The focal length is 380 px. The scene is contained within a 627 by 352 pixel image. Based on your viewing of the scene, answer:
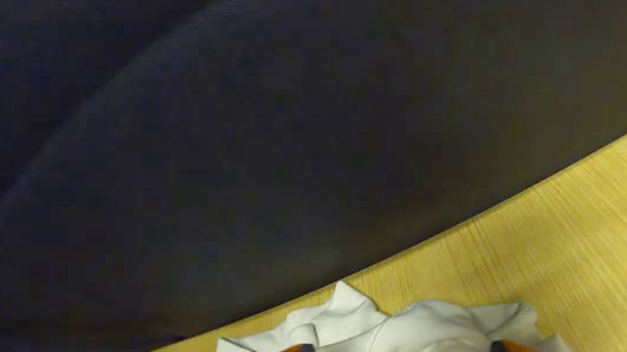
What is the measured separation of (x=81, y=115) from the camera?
0.146 metres

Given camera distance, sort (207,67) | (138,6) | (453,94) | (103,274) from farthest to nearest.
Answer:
(103,274) → (453,94) → (207,67) → (138,6)

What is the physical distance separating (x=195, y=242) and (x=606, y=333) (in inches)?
10.13

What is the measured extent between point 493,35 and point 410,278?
0.200 meters

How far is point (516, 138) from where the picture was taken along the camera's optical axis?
0.682ft

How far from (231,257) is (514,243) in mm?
198

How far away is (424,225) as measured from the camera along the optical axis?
0.858 feet

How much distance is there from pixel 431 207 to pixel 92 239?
22.8 cm

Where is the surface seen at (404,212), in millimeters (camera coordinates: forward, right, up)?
(246, 61, -28)

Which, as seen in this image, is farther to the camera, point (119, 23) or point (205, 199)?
point (205, 199)

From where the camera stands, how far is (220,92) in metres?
0.155

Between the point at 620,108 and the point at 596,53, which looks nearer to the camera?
the point at 596,53

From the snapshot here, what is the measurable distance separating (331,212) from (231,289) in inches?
4.84

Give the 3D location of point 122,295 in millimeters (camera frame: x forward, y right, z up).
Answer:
(268, -163, -106)

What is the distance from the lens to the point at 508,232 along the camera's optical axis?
0.788ft

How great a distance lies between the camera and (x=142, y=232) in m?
0.213

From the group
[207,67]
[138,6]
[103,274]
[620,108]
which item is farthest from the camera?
[103,274]

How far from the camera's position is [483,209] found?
0.260m

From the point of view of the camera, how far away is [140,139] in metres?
0.164

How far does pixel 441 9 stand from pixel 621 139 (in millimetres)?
209

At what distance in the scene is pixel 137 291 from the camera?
26.8 centimetres

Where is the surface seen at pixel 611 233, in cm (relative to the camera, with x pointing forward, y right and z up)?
(18.5, 19.0, -4.2)

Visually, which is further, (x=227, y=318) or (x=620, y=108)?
(x=227, y=318)
